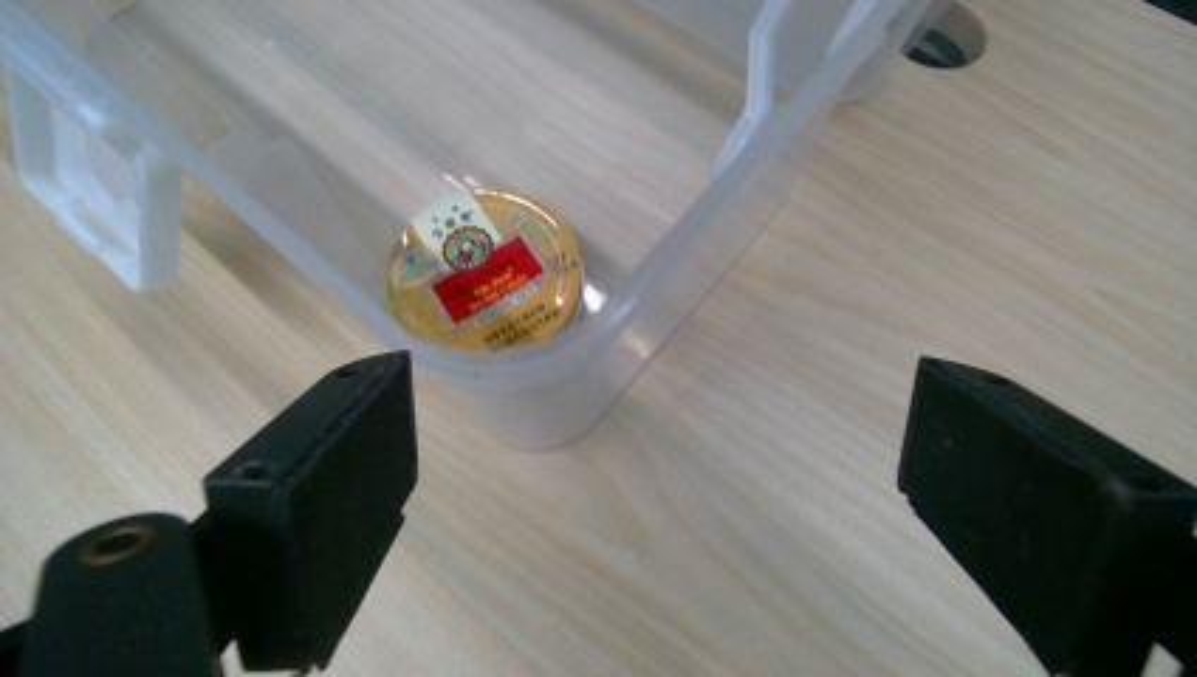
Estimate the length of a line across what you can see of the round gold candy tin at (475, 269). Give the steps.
Physical size ≈ 6.9 cm
Opposite edges: (388, 269), (582, 269)
Apparent size = 582 - 388 = 194 px
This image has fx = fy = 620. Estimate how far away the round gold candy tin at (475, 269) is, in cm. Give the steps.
Depth = focal length · physical size / apparent size = 620 · 6.9 / 194 = 22.1 cm
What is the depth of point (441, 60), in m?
0.287
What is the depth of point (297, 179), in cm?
26.2
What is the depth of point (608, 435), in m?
0.222
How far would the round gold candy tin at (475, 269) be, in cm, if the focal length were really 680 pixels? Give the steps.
Depth = focal length · physical size / apparent size = 680 · 6.9 / 194 = 24.2 cm
